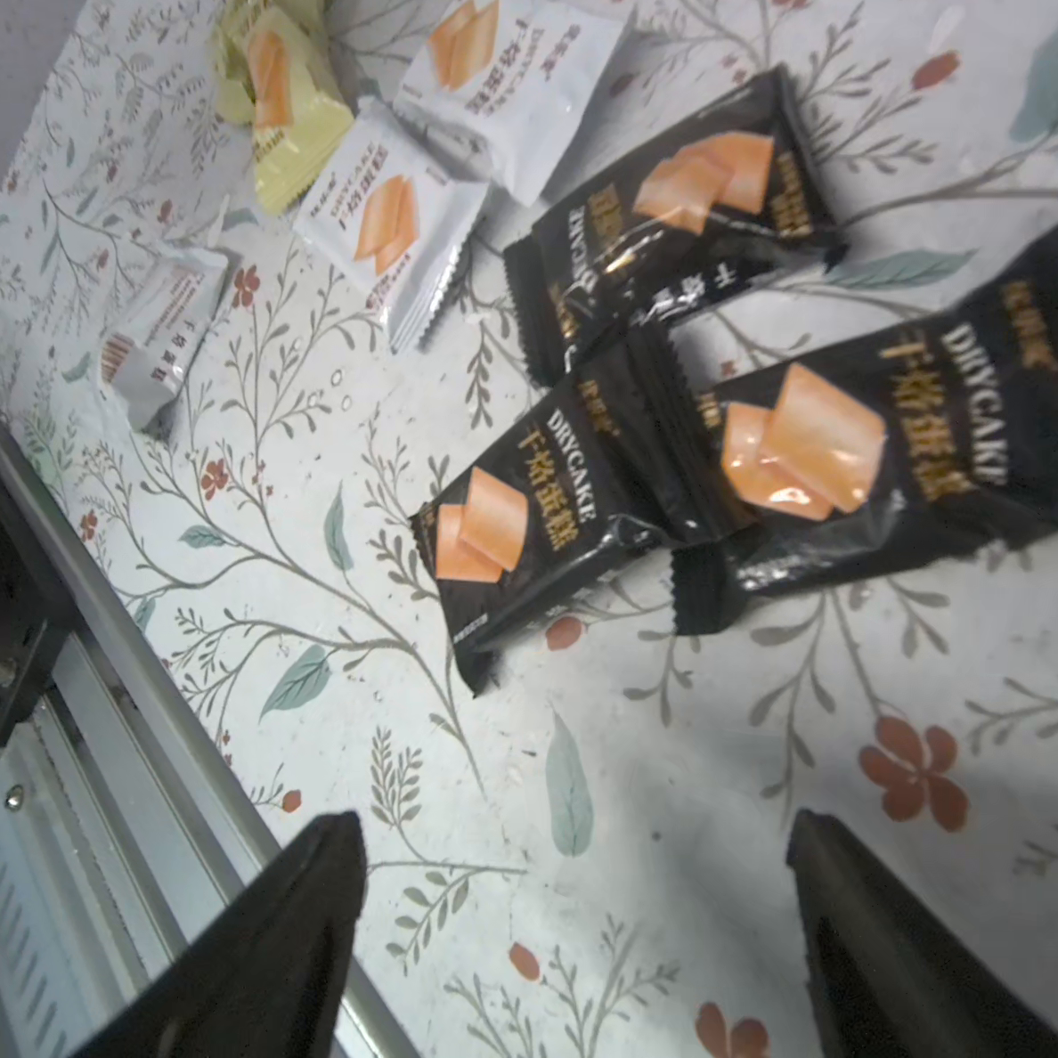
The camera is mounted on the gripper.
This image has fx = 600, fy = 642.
Input: What is the real-world size of the black packet at x=601, y=262 at its longest? Tell me briefly.
Output: That's around 8.1 cm.
Input: What does the black packet at x=601, y=262 measure across? Tell me briefly.
Output: Roughly 4.2 cm.
Input: Range to the black packet at x=601, y=262? Tell me briefly.
Output: It's about 14.7 cm away.
